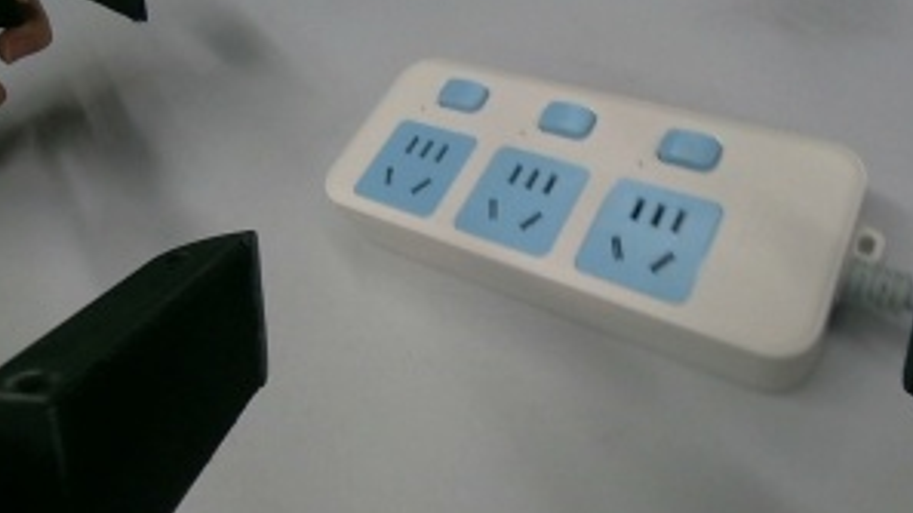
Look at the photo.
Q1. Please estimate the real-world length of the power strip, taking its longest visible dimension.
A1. 16.4 cm.

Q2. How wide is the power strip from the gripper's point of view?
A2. 7.4 cm.

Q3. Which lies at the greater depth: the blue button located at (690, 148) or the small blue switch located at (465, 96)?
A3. The small blue switch.

